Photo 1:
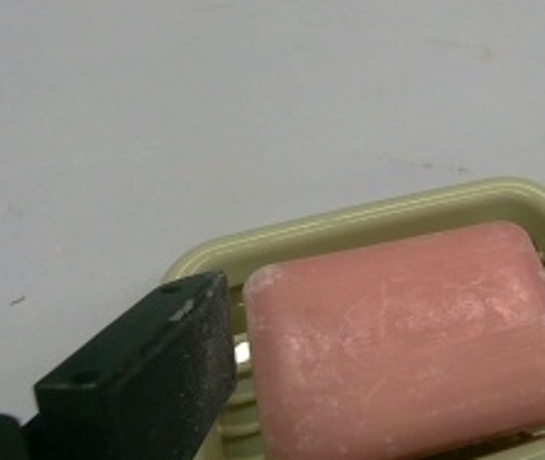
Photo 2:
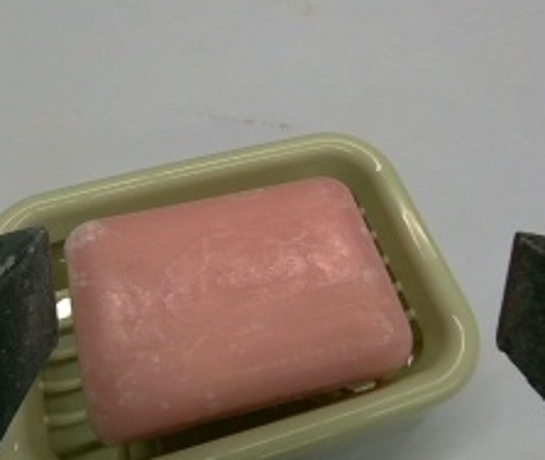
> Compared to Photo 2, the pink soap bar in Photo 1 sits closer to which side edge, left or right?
right
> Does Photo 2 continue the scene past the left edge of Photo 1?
no
